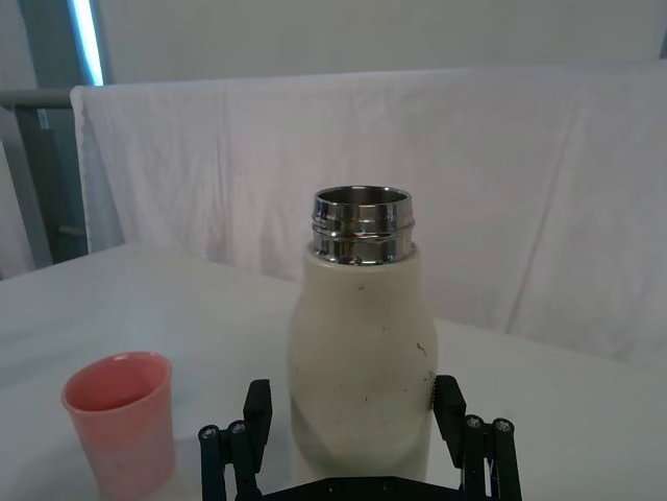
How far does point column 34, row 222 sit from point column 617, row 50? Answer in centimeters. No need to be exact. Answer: 137 centimeters
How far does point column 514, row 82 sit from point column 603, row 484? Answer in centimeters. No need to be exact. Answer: 40 centimeters
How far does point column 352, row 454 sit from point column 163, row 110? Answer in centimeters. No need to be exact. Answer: 78 centimeters
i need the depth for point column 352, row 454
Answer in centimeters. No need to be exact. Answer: 16 centimeters
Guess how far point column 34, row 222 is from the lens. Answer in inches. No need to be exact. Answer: 44 inches
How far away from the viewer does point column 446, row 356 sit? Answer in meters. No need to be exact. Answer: 0.45 meters
